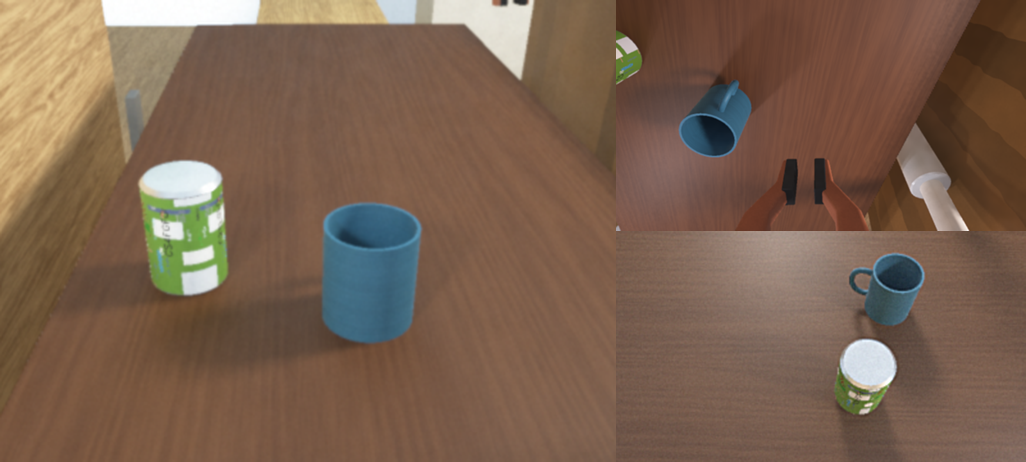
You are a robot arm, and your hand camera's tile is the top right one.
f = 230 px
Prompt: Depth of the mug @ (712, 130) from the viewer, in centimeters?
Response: 40.4cm

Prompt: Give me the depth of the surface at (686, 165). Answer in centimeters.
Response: 49.9cm

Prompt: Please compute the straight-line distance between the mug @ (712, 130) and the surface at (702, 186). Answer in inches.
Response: 8.3in

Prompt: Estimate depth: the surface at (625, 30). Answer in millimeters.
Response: 345mm

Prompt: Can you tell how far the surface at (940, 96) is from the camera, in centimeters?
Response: 64.5cm

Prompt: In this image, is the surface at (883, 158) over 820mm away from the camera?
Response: no

